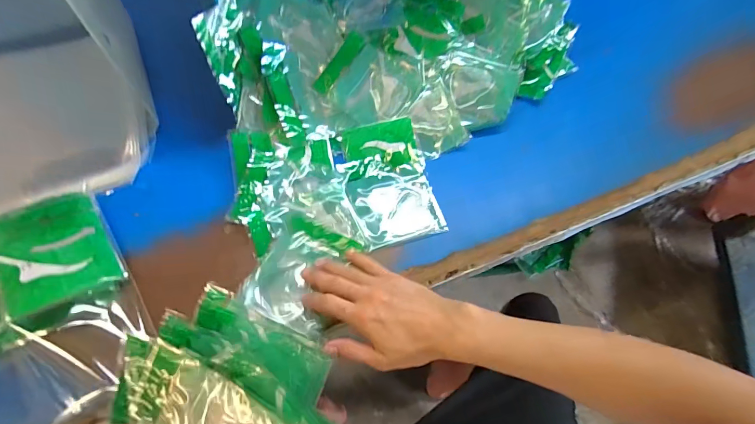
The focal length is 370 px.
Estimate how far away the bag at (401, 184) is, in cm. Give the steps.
Edges: (368, 124), (408, 240)
Actual size: about 16.6 cm
Size in the image = sqrt((408 - 368)^2 + (240 - 124)^2) = 123 px
Depth = focal length * actual size / size in the image = 370 * 16.6 / 123 = 49.9 cm
